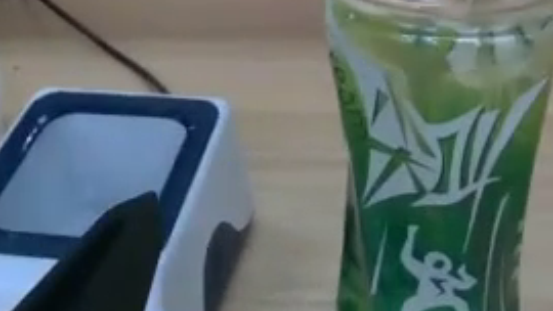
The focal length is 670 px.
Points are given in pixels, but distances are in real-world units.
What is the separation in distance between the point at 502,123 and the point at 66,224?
0.164m

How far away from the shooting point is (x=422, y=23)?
5.99 inches

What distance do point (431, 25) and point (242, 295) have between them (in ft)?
0.593

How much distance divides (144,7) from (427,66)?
1.341ft

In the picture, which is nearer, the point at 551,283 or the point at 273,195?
the point at 551,283

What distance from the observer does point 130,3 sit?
541 mm

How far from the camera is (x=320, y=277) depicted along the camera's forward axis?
0.992ft

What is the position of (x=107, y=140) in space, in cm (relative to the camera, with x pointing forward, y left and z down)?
(28.3, 6.7, -0.5)

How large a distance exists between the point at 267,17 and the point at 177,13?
69 mm

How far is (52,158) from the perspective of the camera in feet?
0.917

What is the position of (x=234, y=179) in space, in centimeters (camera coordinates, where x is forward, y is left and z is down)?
(29.7, 1.8, 1.1)

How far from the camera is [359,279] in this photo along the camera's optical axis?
0.712 ft

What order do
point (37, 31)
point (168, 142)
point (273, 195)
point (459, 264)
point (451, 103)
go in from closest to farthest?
point (451, 103) → point (459, 264) → point (168, 142) → point (273, 195) → point (37, 31)

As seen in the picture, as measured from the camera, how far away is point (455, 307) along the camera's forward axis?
20.5cm

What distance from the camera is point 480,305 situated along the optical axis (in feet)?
0.678

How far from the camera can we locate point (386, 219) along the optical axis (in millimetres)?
194

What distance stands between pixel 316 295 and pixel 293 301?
10mm

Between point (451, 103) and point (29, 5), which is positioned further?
point (29, 5)

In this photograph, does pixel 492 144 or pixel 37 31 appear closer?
pixel 492 144

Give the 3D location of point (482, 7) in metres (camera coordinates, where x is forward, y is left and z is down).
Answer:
(0.149, -0.046, -0.033)

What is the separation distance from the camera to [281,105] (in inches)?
16.23

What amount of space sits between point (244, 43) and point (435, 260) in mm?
306

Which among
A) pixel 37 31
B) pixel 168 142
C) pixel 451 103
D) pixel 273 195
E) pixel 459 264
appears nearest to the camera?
pixel 451 103
